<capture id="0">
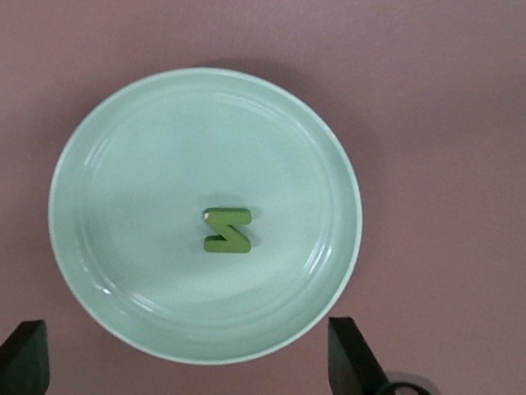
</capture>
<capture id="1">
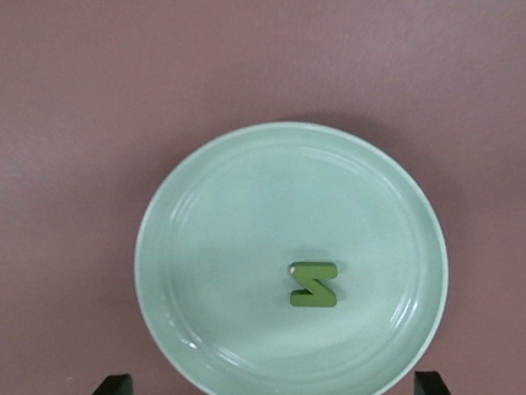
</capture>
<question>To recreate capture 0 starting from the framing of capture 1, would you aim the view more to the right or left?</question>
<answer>right</answer>
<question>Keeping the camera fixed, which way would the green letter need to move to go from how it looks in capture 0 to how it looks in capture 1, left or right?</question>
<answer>right</answer>
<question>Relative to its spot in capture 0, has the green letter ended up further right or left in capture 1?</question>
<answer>right</answer>
